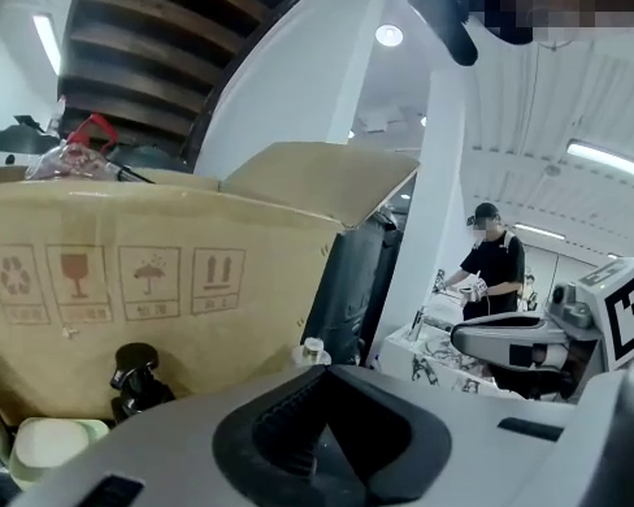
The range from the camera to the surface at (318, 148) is 53.3 cm.
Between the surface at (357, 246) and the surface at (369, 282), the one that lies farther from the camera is the surface at (369, 282).
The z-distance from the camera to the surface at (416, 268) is 113.3 cm.
